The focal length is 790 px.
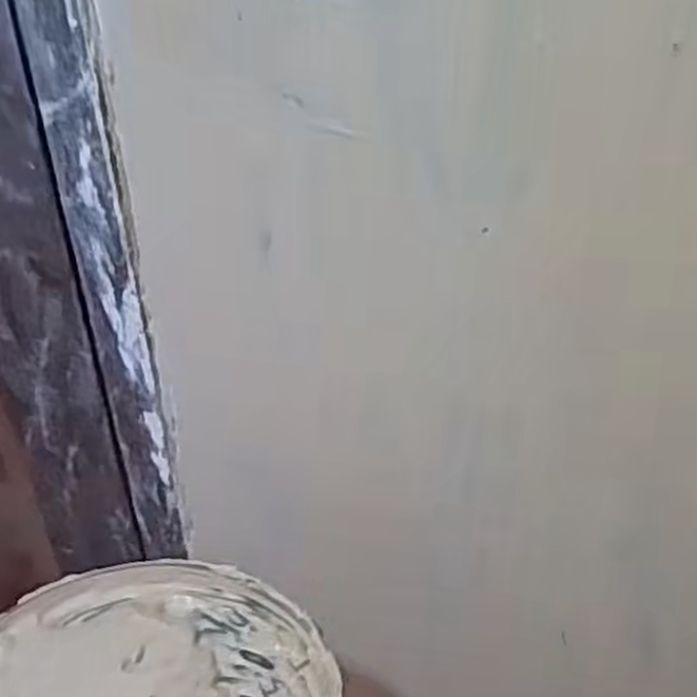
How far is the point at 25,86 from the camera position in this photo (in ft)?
1.289

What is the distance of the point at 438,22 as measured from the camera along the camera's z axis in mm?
311

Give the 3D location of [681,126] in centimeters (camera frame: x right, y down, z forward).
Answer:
(12.1, -7.7, 29.4)

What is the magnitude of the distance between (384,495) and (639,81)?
0.212 m

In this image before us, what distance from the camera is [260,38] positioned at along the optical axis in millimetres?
339

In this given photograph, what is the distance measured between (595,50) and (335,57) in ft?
0.316

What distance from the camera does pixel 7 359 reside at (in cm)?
47.3

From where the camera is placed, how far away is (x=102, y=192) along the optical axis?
395mm

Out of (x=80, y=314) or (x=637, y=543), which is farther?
(x=80, y=314)

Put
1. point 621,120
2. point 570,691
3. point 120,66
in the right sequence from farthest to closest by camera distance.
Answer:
point 570,691
point 120,66
point 621,120

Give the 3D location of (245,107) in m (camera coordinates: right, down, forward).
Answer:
(-0.039, -0.092, 0.351)

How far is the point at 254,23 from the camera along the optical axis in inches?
13.28

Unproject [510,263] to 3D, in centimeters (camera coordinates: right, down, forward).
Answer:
(6.9, -3.3, 33.7)

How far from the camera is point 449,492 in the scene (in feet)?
1.264

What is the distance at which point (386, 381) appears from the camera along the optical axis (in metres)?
0.373

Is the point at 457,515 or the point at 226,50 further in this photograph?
the point at 457,515

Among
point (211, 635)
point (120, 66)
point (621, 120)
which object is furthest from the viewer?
point (120, 66)

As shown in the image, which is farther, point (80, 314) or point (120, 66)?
point (80, 314)

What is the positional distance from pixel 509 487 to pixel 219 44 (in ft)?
0.736

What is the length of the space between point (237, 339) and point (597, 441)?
0.571ft

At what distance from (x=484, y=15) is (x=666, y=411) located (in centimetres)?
17.3

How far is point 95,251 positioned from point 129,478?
13.6 cm

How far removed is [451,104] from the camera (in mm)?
321
